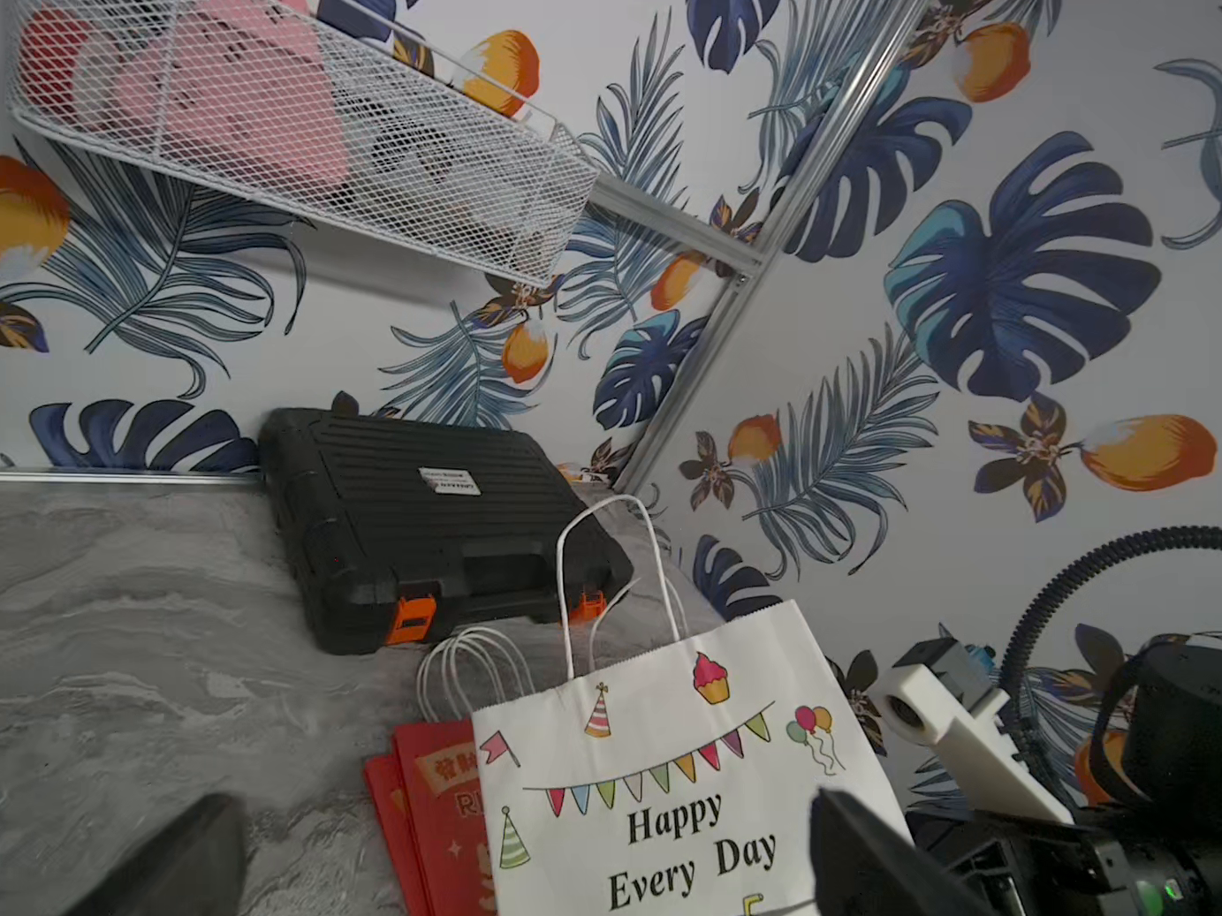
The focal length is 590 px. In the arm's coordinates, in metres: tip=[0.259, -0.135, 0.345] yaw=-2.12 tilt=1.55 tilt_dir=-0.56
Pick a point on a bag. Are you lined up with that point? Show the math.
Bag: pixel (652, 773)
Spot straight below the gripper: below the image
Offset right in the image ≈ 0.127 m
Offset up in the image ≈ 0.143 m
Image right, in the arm's axes = (cos(yaw), sin(yaw)) = (cos(-2.12), sin(-2.12)) = (-0.522, -0.853)
Image up, in the arm's axes = (-sin(yaw), cos(yaw)) = (0.853, -0.522)
Move = offset right · image right + offset up · image up = 0.127 · (-0.522, -0.853) + 0.143 · (0.853, -0.522) = (0.056, -0.183) m
New position = tip + move = (0.259, -0.135) + (0.056, -0.183) = (0.315, -0.318) m
Distance to move = √(0.056² + (-0.183)²) = 0.191 m
Lined up (within 0.02 m)? 0.191 ≥ 0.02, so no
